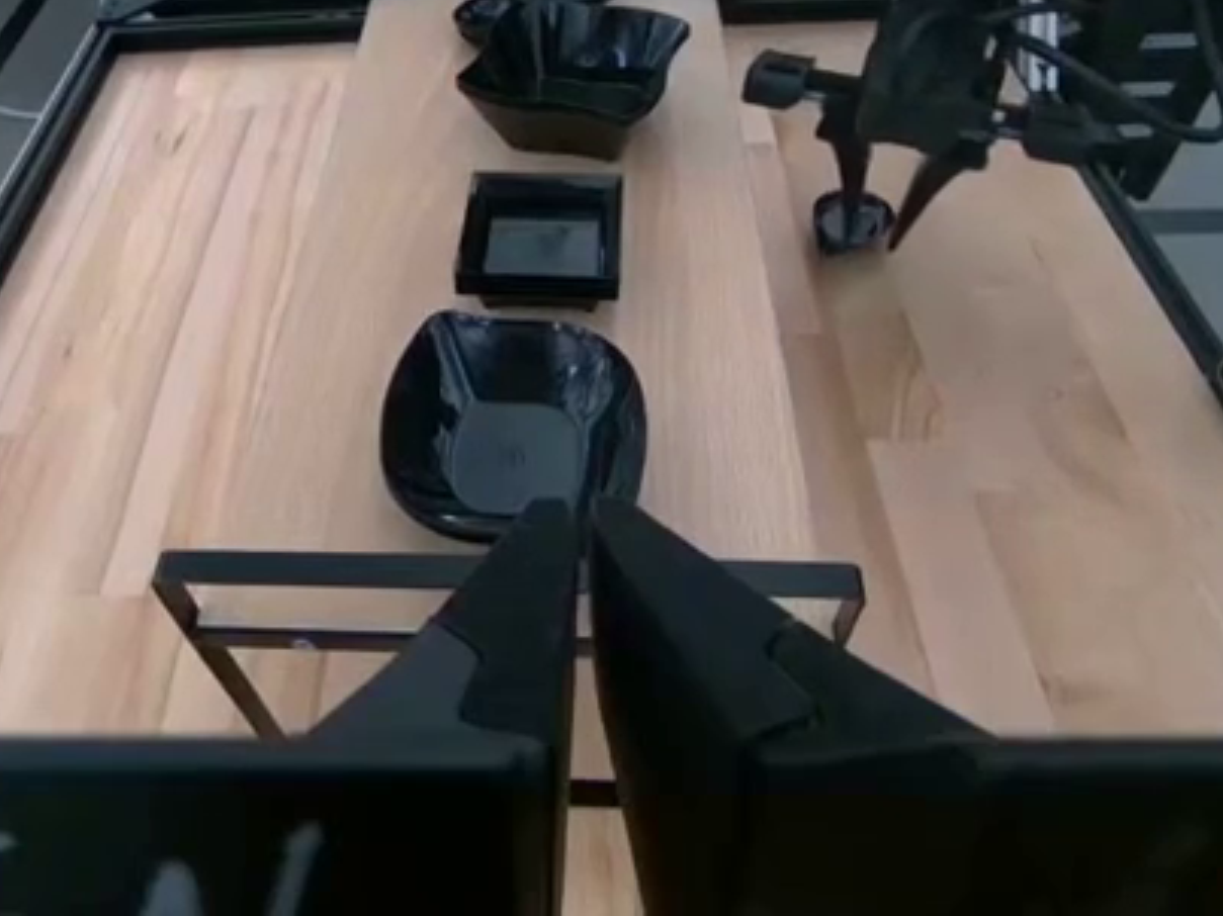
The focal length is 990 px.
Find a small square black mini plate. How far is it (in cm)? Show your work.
Position in the image: (538, 259)
Edge pixels: (463, 237), (621, 242)
Span in pixels = √((621 − 463)² + (242 − 237)²) = 158 px
True span ≈ 6.2 cm
Distance = focal length × true span ÷ span in pixels = 990 × 6.2 ÷ 158 = 38.8 cm
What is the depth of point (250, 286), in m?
0.63
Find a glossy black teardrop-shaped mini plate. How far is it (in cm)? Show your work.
Position in the image: (511, 414)
Edge pixels: (382, 418), (645, 445)
Span in pixels = √((645 − 382)² + (445 − 418)²) = 264 px
True span ≈ 8.5 cm
Distance = focal length × true span ÷ span in pixels = 990 × 8.5 ÷ 264 = 31.9 cm
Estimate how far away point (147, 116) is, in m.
0.77
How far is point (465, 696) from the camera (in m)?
0.06
